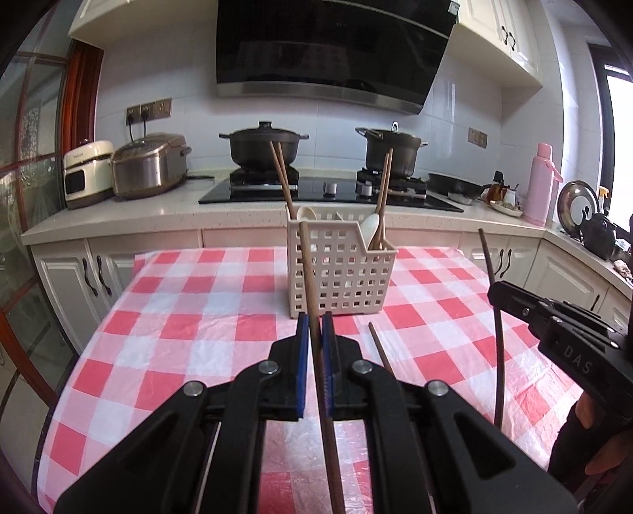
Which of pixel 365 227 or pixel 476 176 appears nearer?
pixel 365 227

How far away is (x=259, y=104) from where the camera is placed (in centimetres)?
88.7

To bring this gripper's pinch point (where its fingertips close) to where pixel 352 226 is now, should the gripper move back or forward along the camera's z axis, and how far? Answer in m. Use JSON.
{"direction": "forward", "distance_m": 0.161}

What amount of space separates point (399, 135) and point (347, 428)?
2.659ft

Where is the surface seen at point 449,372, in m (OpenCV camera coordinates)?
(0.171, 0.143, 0.254)

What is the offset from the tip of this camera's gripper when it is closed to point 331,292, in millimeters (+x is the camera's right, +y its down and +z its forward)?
(22, 9, 200)

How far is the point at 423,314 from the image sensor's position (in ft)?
1.202

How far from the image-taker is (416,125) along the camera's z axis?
1.032 m

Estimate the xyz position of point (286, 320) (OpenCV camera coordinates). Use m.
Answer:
(-0.042, 0.086, 0.343)

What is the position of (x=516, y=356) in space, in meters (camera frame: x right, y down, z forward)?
(0.311, 0.150, 0.261)

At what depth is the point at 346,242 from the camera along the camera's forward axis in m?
0.299

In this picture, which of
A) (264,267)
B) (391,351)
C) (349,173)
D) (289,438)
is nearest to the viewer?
(289,438)

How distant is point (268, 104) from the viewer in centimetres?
89.4

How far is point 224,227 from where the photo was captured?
0.512 metres

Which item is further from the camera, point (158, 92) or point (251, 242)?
point (158, 92)

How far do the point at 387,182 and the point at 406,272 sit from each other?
0.218 metres

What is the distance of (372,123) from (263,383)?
1.195 metres

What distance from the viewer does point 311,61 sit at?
0.703 meters

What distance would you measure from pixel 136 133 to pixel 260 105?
0.614 meters

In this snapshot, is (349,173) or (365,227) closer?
(365,227)

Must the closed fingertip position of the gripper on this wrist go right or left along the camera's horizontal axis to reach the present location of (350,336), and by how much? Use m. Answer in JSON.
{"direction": "right", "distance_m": 0.047}

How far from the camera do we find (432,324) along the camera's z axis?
341mm

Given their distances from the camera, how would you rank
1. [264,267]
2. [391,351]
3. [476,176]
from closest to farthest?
[391,351], [264,267], [476,176]

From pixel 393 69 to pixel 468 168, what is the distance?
2.542ft

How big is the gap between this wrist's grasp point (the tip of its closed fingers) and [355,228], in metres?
0.184

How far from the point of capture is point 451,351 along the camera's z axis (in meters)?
0.288

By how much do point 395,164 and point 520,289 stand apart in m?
0.731
